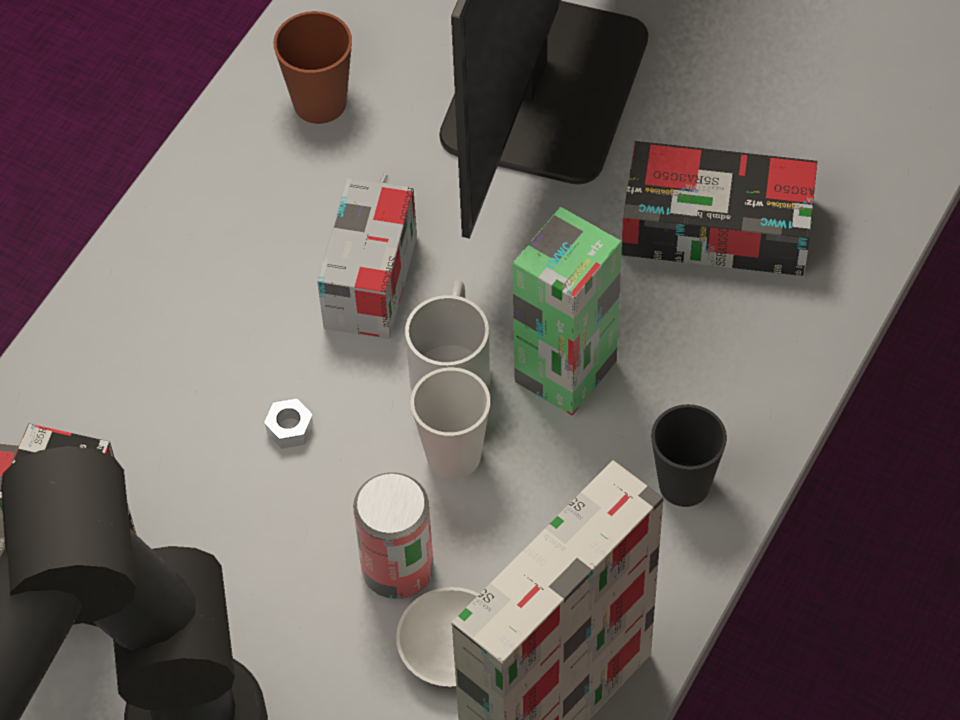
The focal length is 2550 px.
The can at 394,535 is how far from the camera? Report lengths in metres. Round it. Just the number.
2.2
depth from camera for the box at 566,310
Report lengths in metres. Round it. Just the number.
2.3
closest to cam between the spot at 537,44 and the spot at 5,339?
spot at 537,44
How far does the nut at 283,414 lie from the point of view of this shot? Report lengths in metres. Round it. Just the number.
2.4
For this image, is the spot at 200,625 less than 4 m away from the camera? Reply YES or NO.
YES
Please verify whether the lens is less than 3 m from the spot at 303,415. Reply YES or NO.
YES
What distance separates the spot at 481,580 from the camera? Report lengths in metres. Round it. Just the number.
2.3
Work out how far the spot at 386,509 is from the camera's viewpoint. Report lengths in metres. Round it. Just the number.
2.2
